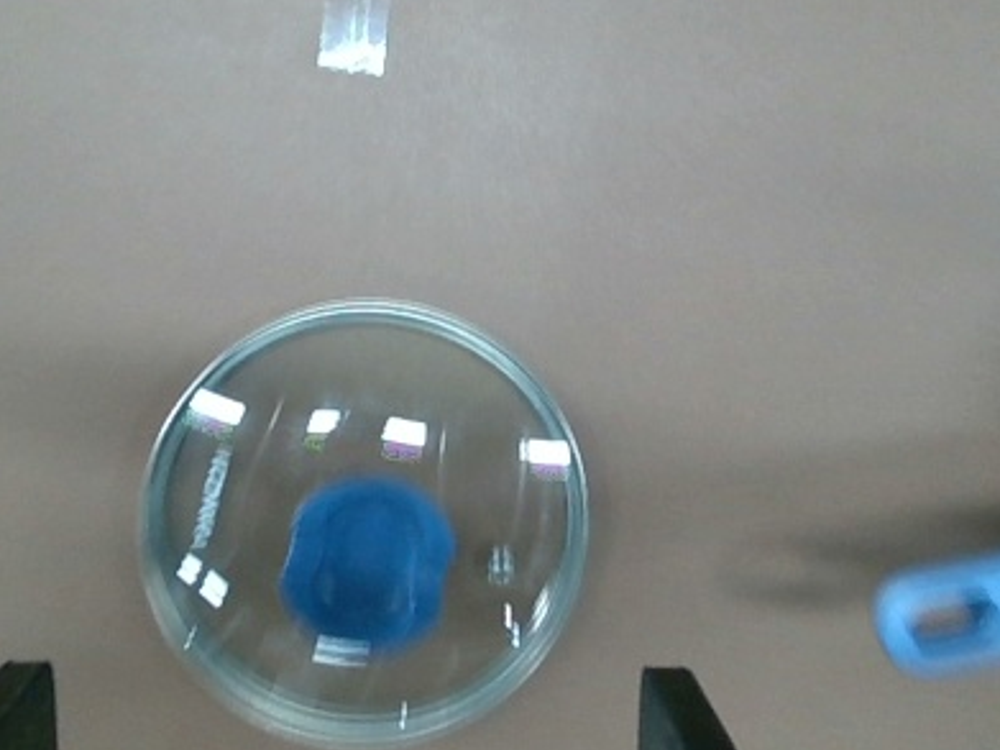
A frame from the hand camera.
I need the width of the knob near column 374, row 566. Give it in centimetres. 5
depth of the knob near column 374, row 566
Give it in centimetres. 33
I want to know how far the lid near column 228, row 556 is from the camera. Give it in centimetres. 38
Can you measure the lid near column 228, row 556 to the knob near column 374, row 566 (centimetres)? 8
